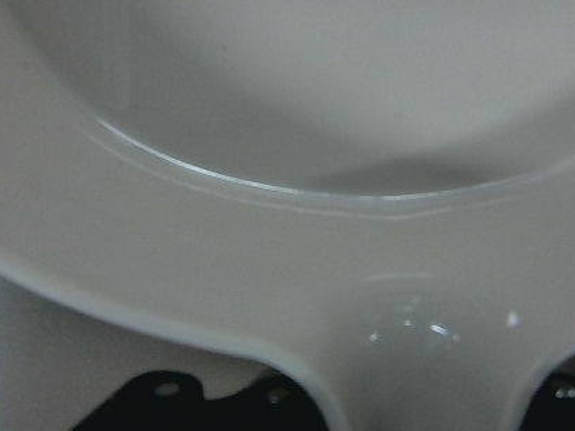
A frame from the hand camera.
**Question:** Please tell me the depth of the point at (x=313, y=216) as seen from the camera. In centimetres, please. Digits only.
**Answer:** 16.5

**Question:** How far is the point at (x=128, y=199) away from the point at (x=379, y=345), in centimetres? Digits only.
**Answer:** 6.8

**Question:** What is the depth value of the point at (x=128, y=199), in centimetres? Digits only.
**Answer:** 15.7

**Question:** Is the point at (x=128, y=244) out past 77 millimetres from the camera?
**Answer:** Yes

